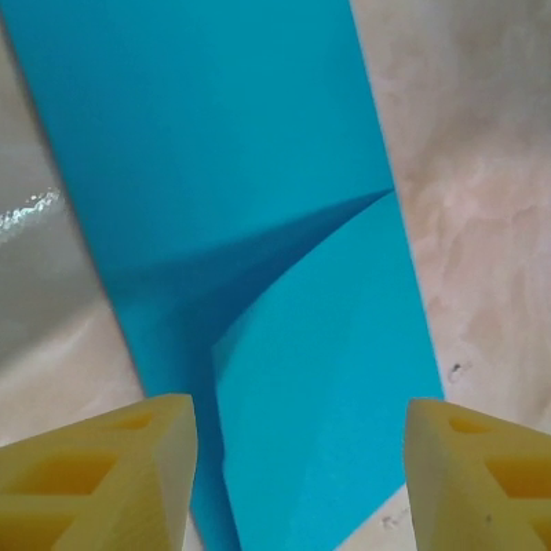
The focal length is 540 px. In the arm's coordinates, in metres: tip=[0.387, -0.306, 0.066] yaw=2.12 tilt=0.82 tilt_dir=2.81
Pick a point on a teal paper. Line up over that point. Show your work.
Teal paper: pixel (182, 28)
Where the gripper would land: (179, 372)
Gap right in the picture ~ -0.002 m
Gap up in the picture ~ 0.081 m
Picture right, in the arm's axes = (cos(yaw), sin(yaw)) = (cos(2.12), sin(2.12)) = (-0.522, 0.853)
Picture up, in the arm's axes = (-sin(yaw), cos(yaw)) = (-0.853, -0.522)
Move = gap right * picture right + gap up * picture up = -0.002 * (-0.522, 0.853) + 0.081 * (-0.853, -0.522) = (-0.068, -0.044) m
Goal = tip + move = (0.387, -0.306) + (-0.068, -0.044) = (0.319, -0.350) m
Distance to move = sqrt((-0.068)**2 + (-0.044)**2) = 0.081 m
Already lined up (within 0.02 m)? 0.081 >= 0.02, so no
